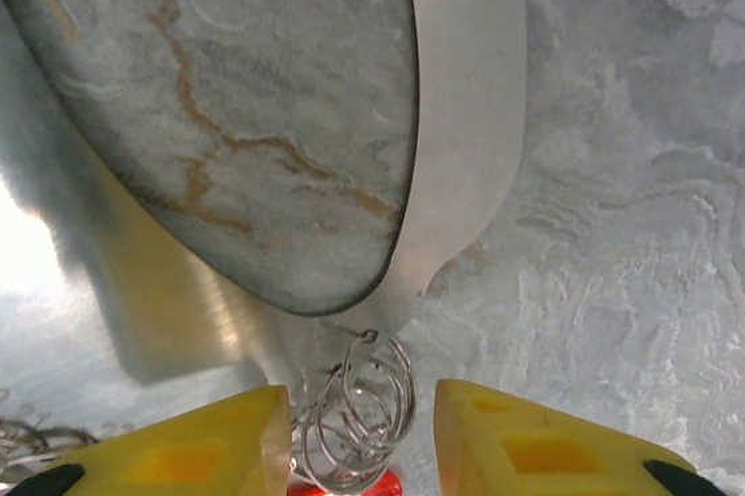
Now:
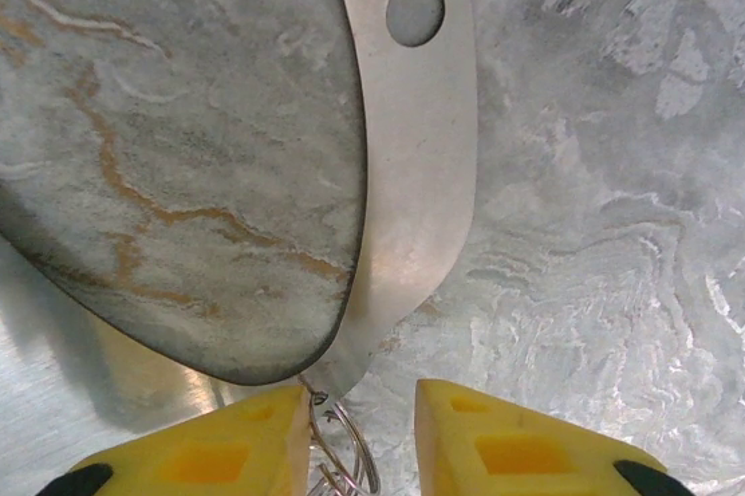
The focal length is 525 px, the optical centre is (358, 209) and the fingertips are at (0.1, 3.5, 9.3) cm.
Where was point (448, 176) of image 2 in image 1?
[496, 111]
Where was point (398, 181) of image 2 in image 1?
[447, 115]
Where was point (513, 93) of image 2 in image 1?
[563, 33]
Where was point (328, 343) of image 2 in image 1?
[377, 284]
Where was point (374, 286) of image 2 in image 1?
[422, 229]
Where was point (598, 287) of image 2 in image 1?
[649, 246]
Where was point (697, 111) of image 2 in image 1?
out of view
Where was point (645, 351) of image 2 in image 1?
[700, 323]
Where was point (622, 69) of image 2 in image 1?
[673, 12]
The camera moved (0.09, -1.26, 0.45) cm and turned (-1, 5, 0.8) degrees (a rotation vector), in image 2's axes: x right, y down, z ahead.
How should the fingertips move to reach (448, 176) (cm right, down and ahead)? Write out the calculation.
Match in image 1: (496, 111)
Lens distortion: small
With the camera's turn undone = (496, 111) rotated by (1, -5, -0.8) degrees = (447, 102)
Disparity in y = 102 - 176 = -74 px
Pixels from centre = 102 - 209 = -107 px
Depth = (focal length * move down - pixels from centre * move ahead) / disparity = (525 * (-1.26) - (-107) * 0.45) / (-74) = (-661.5 - (-48.15)) / (-74) = -613.35 / (-74) = 8.3 cm
Right of the camera = (x - centre x) * depth / focal length = (448 - 358) * 8.3 / 525 = 1.4 cm
Down from the camera = (y - centre y) * depth / focal length = (176 - 209) * 8.3 / 525 = -0.5 cm
Offset = (right, down, depth) - fingertips = (1.4, -0.5, 8.3) - (0.1, 3.5, 9.3) = (1.3, -4.0, -1.0) cm
Would the fingertips close on that exact spot? no
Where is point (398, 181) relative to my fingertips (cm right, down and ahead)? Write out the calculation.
Match in image 1: (447, 115)
Lens distortion: small
With the camera's turn undone = (447, 115) rotated by (1, -5, -0.8) degrees = (399, 106)
Disparity in y = 106 - 181 = -75 px
Pixels from centre = 106 - 209 = -103 px
Depth = (focal length * move down - pixels from centre * move ahead) / disparity = (525 * (-1.26) - (-103) * 0.45) / (-75) = (-661.5 - (-46.35)) / (-75) = -615.15 / (-75) = 8.2 cm
Right of the camera = (x - centre x) * depth / focal length = (398 - 358) * 8.2 / 525 = 0.6 cm
Down from the camera = (y - centre y) * depth / focal length = (181 - 209) * 8.2 / 525 = -0.4 cm
Offset = (right, down, depth) - fingertips = (0.6, -0.4, 8.2) - (0.1, 3.5, 9.3) = (0.5, -3.9, -1.1) cm
Would the fingertips close on that exact spot? no
